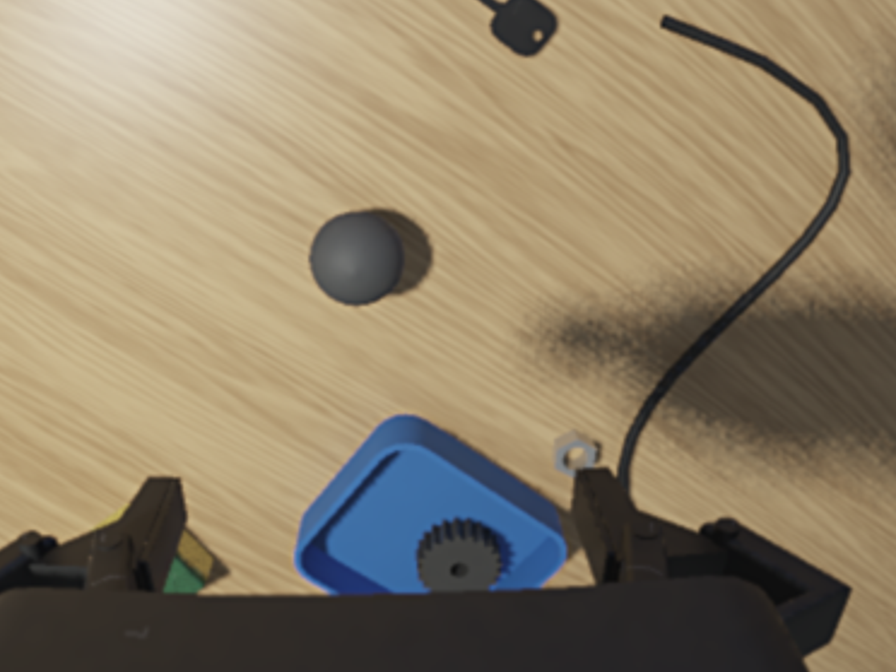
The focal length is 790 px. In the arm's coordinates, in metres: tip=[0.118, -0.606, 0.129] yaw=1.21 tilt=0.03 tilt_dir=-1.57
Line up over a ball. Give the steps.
Ball: pixel (357, 258)
Going straight down, the gripper lands at: (394, 233)
Gap right in the image: about -0.014 m
Gap up in the image: about -0.005 m
Image right, in the arm's axes = (cos(yaw), sin(yaw)) = (cos(1.21), sin(1.21)) = (0.353, 0.936)
Image up, in the arm's axes = (-sin(yaw), cos(yaw)) = (-0.936, 0.353)
Move = gap right * image right + gap up * image up = -0.014 * (0.353, 0.936) + (-0.005) * (-0.936, 0.353) = (0.000, -0.015) m
Target = tip + move = (0.118, -0.606) + (0.000, -0.015) = (0.118, -0.621) m
Distance to move = sqrt(0.000^2 + (-0.015)^2) = 0.015 m
Lined up already (within 0.02 m)? 0.015 < 0.02, so yes
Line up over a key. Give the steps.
Key: pixel (511, 15)
Going straight down, the gripper lands at: (394, 233)
Gap right in the image: about 0.048 m
Gap up in the image: about 0.088 m
Image right, in the arm's axes = (cos(yaw), sin(yaw)) = (cos(1.21), sin(1.21)) = (0.353, 0.936)
Image up, in the arm's axes = (-sin(yaw), cos(yaw)) = (-0.936, 0.353)
Move = gap right * image right + gap up * image up = 0.048 * (0.353, 0.936) + 0.088 * (-0.936, 0.353) = (-0.065, 0.076) m
Target = tip + move = (0.118, -0.606) + (-0.065, 0.076) = (0.053, -0.530) m
Distance to move = sqrt((-0.065)^2 + 0.076^2) = 0.100 m
Lined up already (within 0.02 m)? 0.100 >= 0.02, so no
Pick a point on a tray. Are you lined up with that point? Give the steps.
Tray: pixel (413, 507)
Going straight down, the gripper lands at: (394, 233)
Gap right in the image: about 0.005 m
Gap up in the image: about -0.148 m
Image right, in the arm's axes = (cos(yaw), sin(yaw)) = (cos(1.21), sin(1.21)) = (0.353, 0.936)
Image up, in the arm's axes = (-sin(yaw), cos(yaw)) = (-0.936, 0.353)
Move = gap right * image right + gap up * image up = 0.005 * (0.353, 0.936) + (-0.148) * (-0.936, 0.353) = (0.140, -0.048) m
Target = tip + move = (0.118, -0.606) + (0.140, -0.048) = (0.258, -0.654) m
Distance to move = sqrt(0.140^2 + (-0.048)^2) = 0.148 m
Lined up (within 0.02 m)? 0.148 >= 0.02, so no
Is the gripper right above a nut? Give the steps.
Nut: pixel (569, 444)
Going straight down, the gripper lands at: (394, 233)
Gap right in the image: about 0.081 m
Gap up in the image: about -0.107 m
Image right, in the arm's axes = (cos(yaw), sin(yaw)) = (cos(1.21), sin(1.21)) = (0.353, 0.936)
Image up, in the arm's axes = (-sin(yaw), cos(yaw)) = (-0.936, 0.353)
Move = gap right * image right + gap up * image up = 0.081 * (0.353, 0.936) + (-0.107) * (-0.936, 0.353) = (0.129, 0.038) m
Target = tip + move = (0.118, -0.606) + (0.129, 0.038) = (0.247, -0.568) m
Distance to move = sqrt(0.129^2 + 0.038^2) = 0.134 m
Lined up (within 0.02 m)? 0.134 >= 0.02, so no
